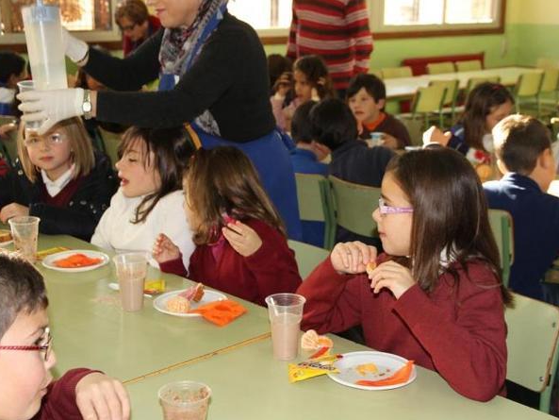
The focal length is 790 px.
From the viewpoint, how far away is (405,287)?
76.6 inches

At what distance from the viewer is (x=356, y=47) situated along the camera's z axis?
6514 millimetres

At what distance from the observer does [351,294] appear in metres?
2.41

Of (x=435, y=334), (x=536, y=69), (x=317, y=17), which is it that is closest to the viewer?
(x=435, y=334)

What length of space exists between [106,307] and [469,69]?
1035cm

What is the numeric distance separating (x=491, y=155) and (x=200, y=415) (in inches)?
142

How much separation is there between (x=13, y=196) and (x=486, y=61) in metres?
10.4

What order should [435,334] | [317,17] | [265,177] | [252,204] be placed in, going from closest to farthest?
[435,334], [252,204], [265,177], [317,17]

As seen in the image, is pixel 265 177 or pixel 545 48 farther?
pixel 545 48

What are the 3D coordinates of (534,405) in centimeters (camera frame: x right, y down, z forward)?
(97, 74, 301)

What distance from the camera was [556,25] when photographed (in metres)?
12.5

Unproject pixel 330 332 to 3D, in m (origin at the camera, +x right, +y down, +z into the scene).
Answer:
(0.16, 0.38, 2.44)

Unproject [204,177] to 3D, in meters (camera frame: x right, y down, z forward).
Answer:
(-0.26, -0.11, 2.74)

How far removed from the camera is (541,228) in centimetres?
341

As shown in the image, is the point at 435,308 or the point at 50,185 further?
the point at 50,185

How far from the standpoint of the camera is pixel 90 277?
8.71 ft

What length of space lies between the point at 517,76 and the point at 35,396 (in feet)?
32.1

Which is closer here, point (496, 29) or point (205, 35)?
point (205, 35)

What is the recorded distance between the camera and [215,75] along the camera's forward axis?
9.62 ft

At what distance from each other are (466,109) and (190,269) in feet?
8.80

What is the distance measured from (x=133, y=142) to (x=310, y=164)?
1625mm

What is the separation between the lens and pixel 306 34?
6.65m

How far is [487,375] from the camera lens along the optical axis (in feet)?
5.90
